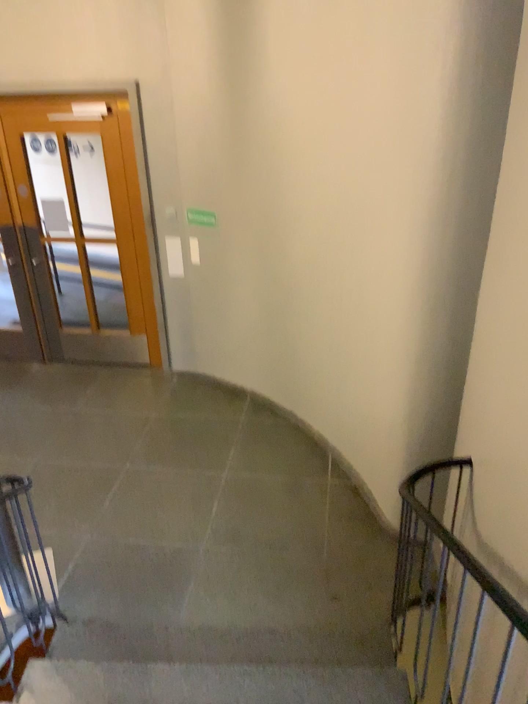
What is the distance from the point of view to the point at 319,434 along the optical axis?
441cm

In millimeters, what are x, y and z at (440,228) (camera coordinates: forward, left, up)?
(2695, -817, 535)

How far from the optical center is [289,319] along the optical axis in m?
4.32

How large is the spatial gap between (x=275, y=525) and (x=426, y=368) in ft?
4.74

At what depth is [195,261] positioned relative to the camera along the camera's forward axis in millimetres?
4809

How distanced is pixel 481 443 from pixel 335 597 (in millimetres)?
1248

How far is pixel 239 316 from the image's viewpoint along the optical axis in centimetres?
473

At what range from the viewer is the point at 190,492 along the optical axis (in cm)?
397

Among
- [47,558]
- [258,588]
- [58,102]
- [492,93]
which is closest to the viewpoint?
[492,93]

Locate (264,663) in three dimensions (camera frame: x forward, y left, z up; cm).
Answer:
(266, -1, -145)

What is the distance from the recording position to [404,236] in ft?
9.55

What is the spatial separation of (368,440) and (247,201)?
75.2 inches

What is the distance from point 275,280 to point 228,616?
2.28m

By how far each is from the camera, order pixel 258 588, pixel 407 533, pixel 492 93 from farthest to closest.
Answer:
1. pixel 258 588
2. pixel 407 533
3. pixel 492 93

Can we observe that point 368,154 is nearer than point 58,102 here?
Yes

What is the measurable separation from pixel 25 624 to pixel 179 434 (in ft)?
6.44

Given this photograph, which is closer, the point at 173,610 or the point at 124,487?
the point at 173,610

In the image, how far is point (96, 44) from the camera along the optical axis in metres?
4.23

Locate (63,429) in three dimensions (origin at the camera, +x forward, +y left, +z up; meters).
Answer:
(4.67, 1.60, -0.68)

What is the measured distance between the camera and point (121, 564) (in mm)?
3410

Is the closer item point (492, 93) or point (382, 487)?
point (492, 93)

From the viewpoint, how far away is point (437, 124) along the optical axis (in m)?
2.52

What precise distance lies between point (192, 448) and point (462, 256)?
254 cm
